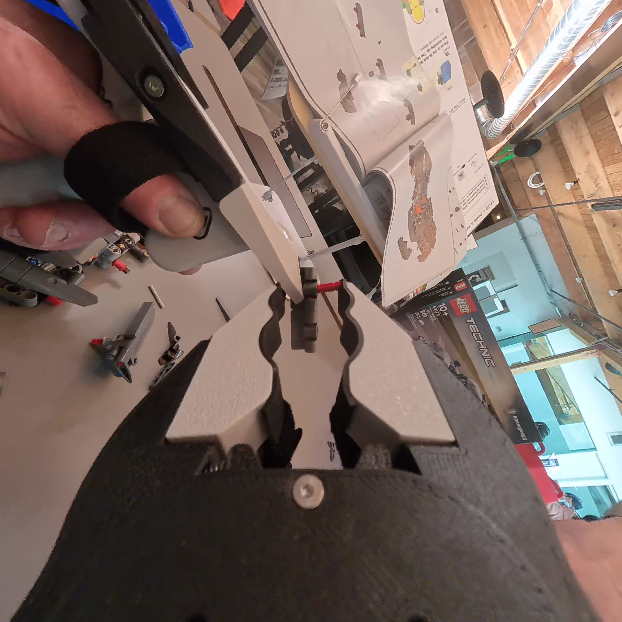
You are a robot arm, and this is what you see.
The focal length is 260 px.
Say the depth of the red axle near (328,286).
Roughly 140 mm.
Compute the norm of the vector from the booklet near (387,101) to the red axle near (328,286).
Roughly 367 mm.
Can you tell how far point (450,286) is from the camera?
Roughly 548 mm.
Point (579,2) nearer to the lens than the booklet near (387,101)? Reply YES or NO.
NO.
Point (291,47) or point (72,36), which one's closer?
Point (72,36).
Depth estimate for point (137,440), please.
Roughly 61 mm.
